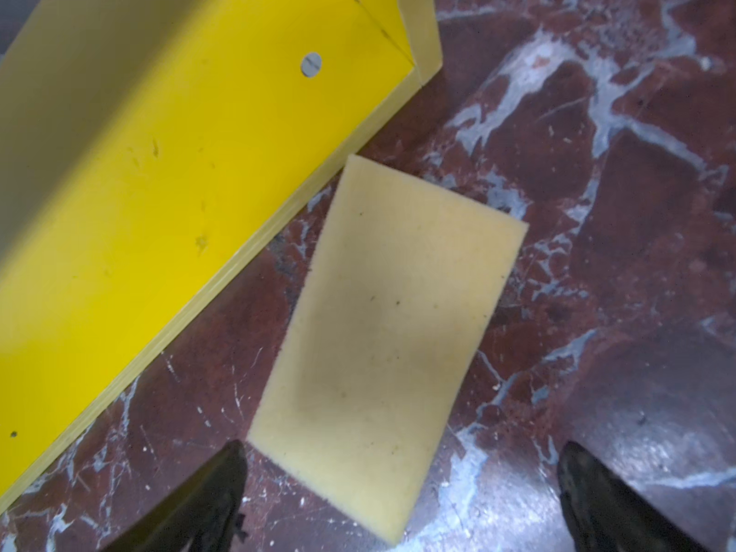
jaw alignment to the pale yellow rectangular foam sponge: 8 mm to the right, 48 mm up
